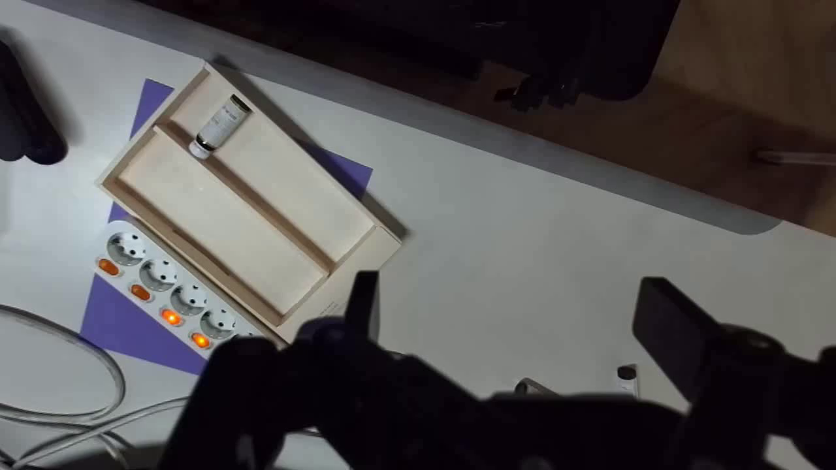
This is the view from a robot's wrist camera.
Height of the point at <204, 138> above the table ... 2 centimetres
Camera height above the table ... 57 centimetres
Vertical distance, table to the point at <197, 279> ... 3 centimetres
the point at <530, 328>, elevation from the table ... 0 centimetres
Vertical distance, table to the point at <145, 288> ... 3 centimetres
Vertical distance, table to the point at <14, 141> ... 5 centimetres
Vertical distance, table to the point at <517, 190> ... 0 centimetres
